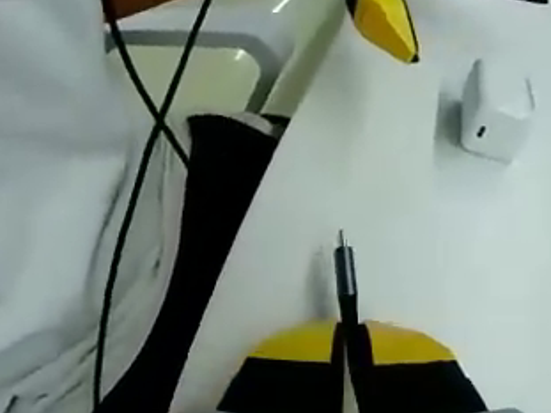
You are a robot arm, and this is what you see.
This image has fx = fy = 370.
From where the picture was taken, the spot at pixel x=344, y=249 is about 6 in away.
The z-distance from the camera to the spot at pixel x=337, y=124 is 8 in.
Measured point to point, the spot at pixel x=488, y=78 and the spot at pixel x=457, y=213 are 3 in apart.
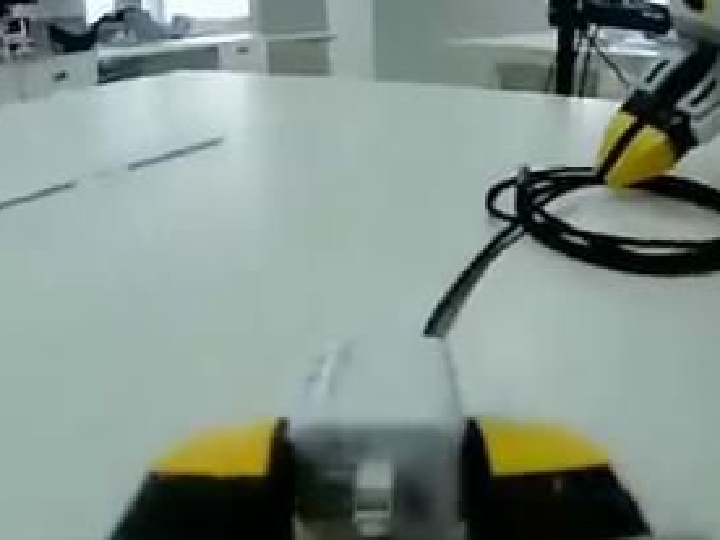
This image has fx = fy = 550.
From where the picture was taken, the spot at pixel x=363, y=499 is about 4 in away.
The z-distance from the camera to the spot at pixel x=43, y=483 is 5 in.
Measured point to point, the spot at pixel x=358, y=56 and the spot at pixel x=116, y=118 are 160 in apart.
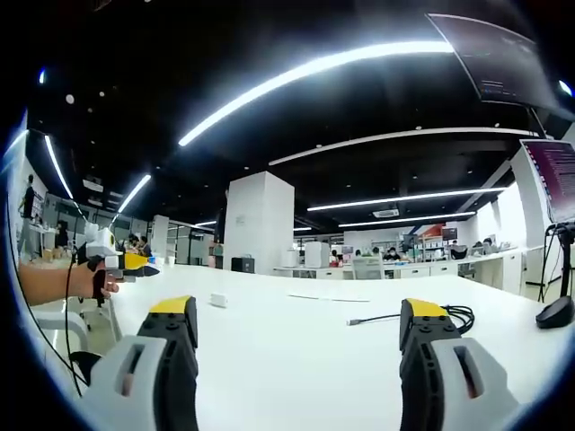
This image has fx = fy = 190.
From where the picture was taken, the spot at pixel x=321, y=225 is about 213 in away.
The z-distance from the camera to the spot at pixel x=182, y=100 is 75 in.
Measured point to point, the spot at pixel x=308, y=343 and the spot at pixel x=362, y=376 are 5 in apart.
